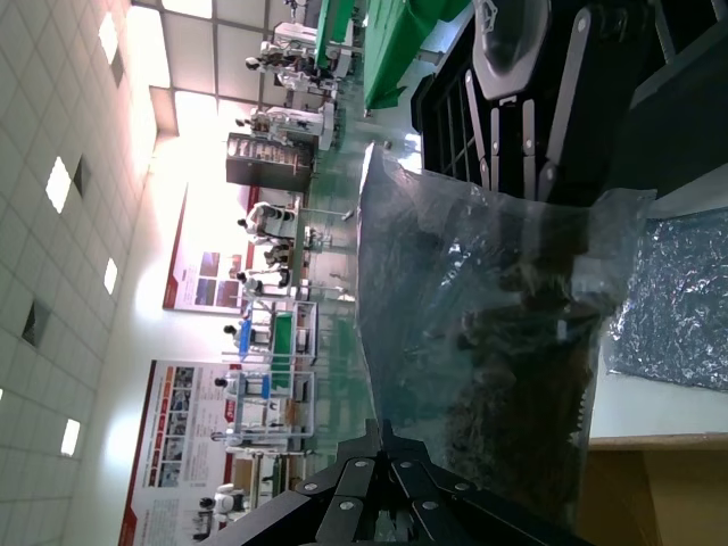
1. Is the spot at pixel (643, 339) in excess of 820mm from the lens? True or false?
False
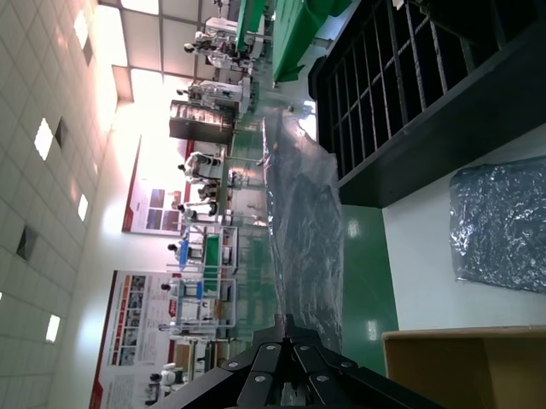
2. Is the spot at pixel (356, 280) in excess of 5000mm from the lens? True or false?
False
